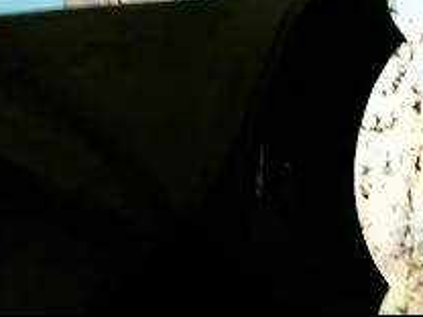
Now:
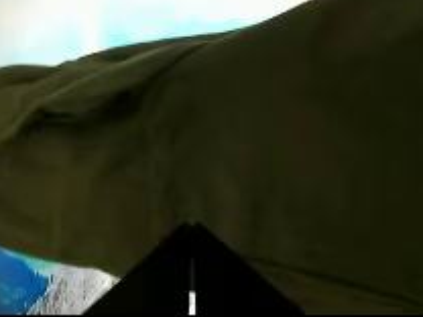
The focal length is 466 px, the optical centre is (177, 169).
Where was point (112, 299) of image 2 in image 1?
on the gripper
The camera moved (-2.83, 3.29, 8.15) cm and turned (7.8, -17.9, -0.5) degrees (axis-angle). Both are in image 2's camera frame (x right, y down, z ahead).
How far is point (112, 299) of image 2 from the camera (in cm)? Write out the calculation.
In image 1: it moves with the camera, so can't triangulate
Estimated depth ≈ 10.7 cm
